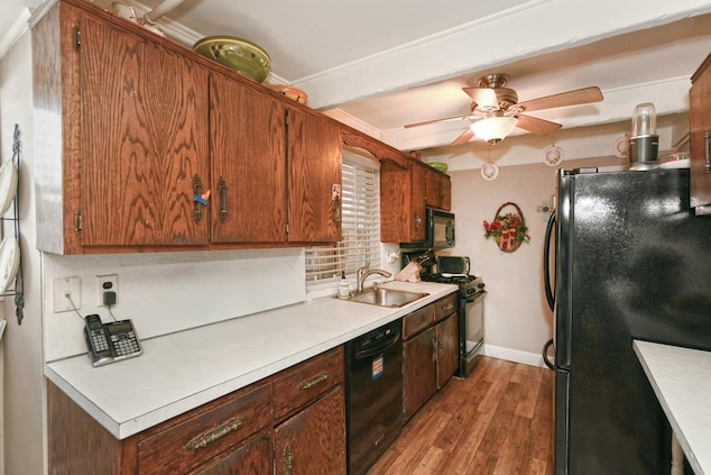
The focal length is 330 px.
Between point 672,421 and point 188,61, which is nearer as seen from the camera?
point 672,421

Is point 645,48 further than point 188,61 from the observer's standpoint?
Yes

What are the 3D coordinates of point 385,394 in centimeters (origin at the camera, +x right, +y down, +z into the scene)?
(18, 95, 199)

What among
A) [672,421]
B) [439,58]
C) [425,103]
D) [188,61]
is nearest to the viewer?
[672,421]

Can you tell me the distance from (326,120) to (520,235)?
2.56m

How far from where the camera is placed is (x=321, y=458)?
4.93 ft

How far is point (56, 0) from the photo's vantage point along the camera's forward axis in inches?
40.8

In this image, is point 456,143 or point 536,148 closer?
point 456,143

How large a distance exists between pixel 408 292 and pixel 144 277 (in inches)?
76.0

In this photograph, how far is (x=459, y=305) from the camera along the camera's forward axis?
3.16 metres

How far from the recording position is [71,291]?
1303 millimetres

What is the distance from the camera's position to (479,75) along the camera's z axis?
7.36ft

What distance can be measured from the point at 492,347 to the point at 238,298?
10.1 feet

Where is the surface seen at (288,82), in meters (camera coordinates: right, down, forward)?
(-0.48, -1.12, 2.38)

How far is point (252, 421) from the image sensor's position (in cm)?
120

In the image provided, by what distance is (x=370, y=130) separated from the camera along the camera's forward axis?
10.9 ft

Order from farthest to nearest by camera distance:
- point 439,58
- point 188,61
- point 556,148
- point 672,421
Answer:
point 556,148 → point 439,58 → point 188,61 → point 672,421

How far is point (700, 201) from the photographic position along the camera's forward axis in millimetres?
1293

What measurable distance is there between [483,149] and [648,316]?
2652mm

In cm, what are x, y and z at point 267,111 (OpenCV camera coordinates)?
(-45, -63, 166)

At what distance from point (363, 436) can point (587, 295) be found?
4.46 ft

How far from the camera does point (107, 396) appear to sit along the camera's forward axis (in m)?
0.99

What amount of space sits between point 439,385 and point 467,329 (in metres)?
0.69
